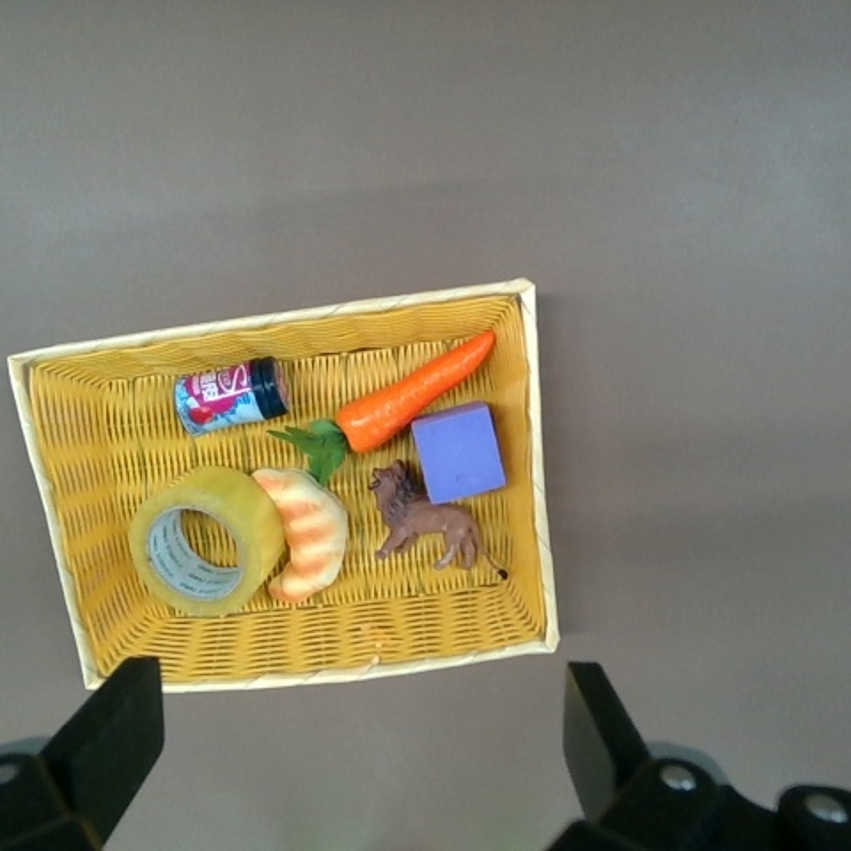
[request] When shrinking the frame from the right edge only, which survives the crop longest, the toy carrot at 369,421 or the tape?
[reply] the tape
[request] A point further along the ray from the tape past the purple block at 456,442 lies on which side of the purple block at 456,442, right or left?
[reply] right
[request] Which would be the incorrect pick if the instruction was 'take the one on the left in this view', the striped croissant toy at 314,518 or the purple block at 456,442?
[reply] the purple block
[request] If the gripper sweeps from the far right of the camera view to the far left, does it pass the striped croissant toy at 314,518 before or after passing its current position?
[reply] after
